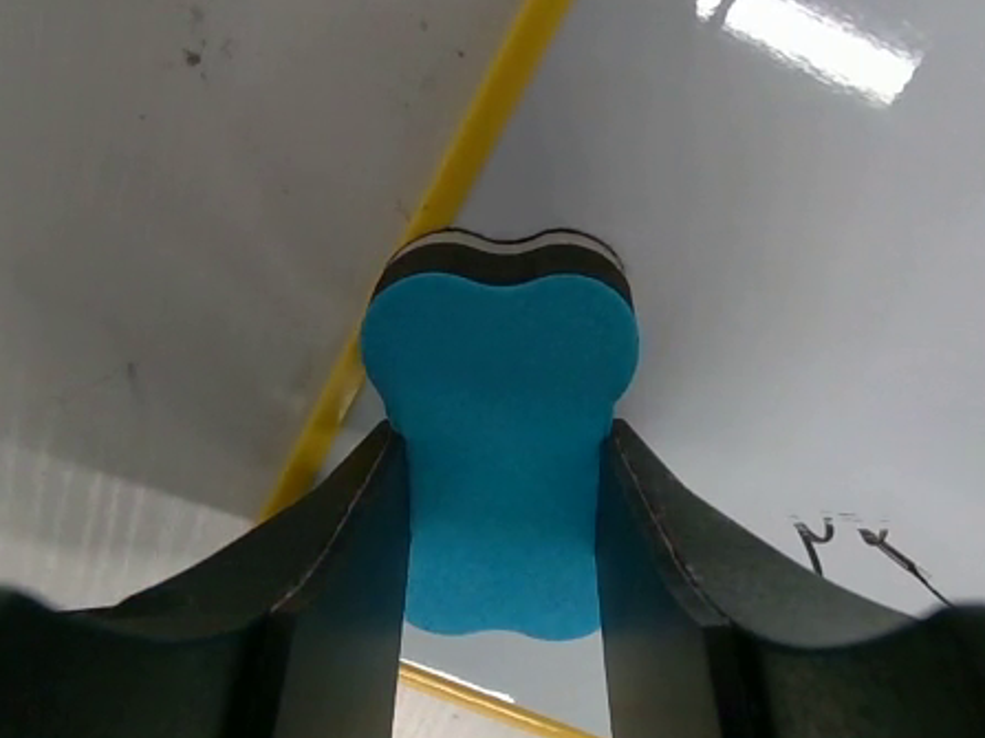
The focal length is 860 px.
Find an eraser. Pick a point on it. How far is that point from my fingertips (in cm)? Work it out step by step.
Where the fingertips would meet: pixel (501, 443), depth ≈ 14.9 cm
Eraser: pixel (503, 353), depth ≈ 12.4 cm
Forward = object depth - fingertip depth = 12.4 - 14.9 = -2.5 cm
Right of the fingertips ≈ 0.1 cm
Down from the fingertips ≈ -1.6 cm
Total distance = sqrt(forward^2 + right^2 + down^2) = sqrt((-2.5)^2 + 0.1^2 + (-1.6)^2) = 3.0 cm
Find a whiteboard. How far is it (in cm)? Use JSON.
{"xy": [860, 307], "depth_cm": 14.1}
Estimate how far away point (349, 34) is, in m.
0.122
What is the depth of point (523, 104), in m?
0.126
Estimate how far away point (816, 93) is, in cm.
12.4
